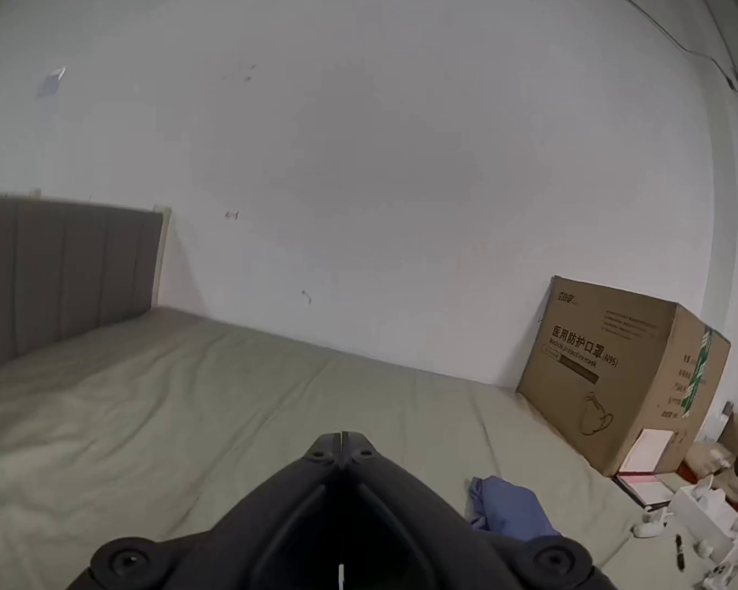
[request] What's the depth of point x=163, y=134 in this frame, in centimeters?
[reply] 93.6 centimeters
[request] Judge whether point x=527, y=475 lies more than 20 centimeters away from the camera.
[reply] yes
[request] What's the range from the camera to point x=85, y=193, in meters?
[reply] 0.928 meters
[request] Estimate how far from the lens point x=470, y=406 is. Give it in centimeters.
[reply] 90.0 centimeters
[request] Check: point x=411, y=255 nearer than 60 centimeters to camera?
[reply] no
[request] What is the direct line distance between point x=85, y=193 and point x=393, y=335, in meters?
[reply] 1.461 meters
